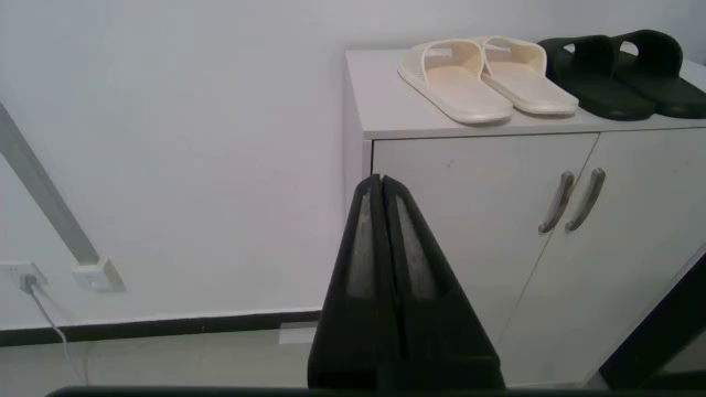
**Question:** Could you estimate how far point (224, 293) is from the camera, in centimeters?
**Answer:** It's about 83.5 centimeters away.

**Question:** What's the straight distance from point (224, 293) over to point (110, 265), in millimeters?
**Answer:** Roughly 239 millimeters in a straight line.

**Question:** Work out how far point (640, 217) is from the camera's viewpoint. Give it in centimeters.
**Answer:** About 44.3 centimeters.

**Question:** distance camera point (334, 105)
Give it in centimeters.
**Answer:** Estimated at 58.1 centimeters.

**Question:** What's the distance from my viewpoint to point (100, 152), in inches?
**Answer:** 23.2 inches.

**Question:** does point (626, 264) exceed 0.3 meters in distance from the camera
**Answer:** Yes.

